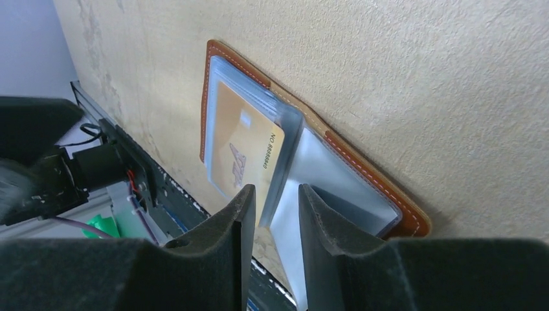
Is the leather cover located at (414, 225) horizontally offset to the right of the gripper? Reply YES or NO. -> YES
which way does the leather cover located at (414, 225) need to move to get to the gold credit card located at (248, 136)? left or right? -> left
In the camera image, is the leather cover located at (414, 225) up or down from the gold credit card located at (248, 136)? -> down
